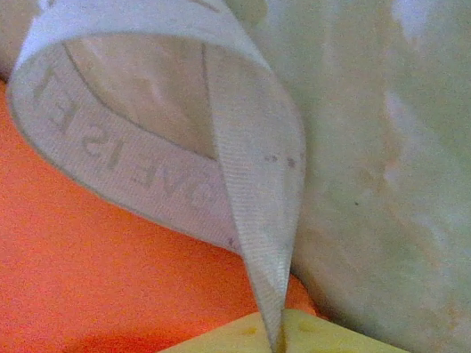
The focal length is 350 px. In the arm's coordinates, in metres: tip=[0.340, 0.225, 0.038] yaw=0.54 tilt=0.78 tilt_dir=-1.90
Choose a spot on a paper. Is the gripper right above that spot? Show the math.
Paper: at (82, 280)
Spot straight below the gripper: (326, 259)
Error right in the picture ≈ -0.058 m
Error up in the picture ≈ -0.005 m
Picture right, in the arm's axes = (cos(yaw), sin(yaw)) = (cos(0.54), sin(0.54)) = (0.858, 0.514)
Picture up, in the arm's axes = (-sin(yaw), cos(yaw)) = (-0.514, 0.858)
Move = error right × picture right + error up × picture up = -0.058 × (0.858, 0.514) + (-0.005) × (-0.514, 0.858) = (-0.047, -0.034) m
New position = tip + move = (0.340, 0.225) + (-0.047, -0.034) = (0.293, 0.191) m
Length of the move = √((-0.047)² + (-0.034)²) = 0.058 m
Lined up (within 0.02 m)? 0.058 ≥ 0.02, so no
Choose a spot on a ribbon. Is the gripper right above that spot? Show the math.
Ribbon: at (251, 182)
Spot straight below the gripper: (326, 259)
Error right in the picture ≈ -0.018 m
Error up in the picture ≈ 0.032 m
Picture right, in the arm's axes = (cos(yaw), sin(yaw)) = (cos(0.54), sin(0.54)) = (0.858, 0.514)
Picture up, in the arm's axes = (-sin(yaw), cos(yaw)) = (-0.514, 0.858)
Move = error right × picture right + error up × picture up = -0.018 × (0.858, 0.514) + 0.032 × (-0.514, 0.858) = (-0.032, 0.018) m
New position = tip + move = (0.340, 0.225) + (-0.032, 0.018) = (0.308, 0.243) m
Length of the move = √((-0.032)² + 0.018²) = 0.037 m
Lined up (within 0.02 m)? 0.037 ≥ 0.02, so no
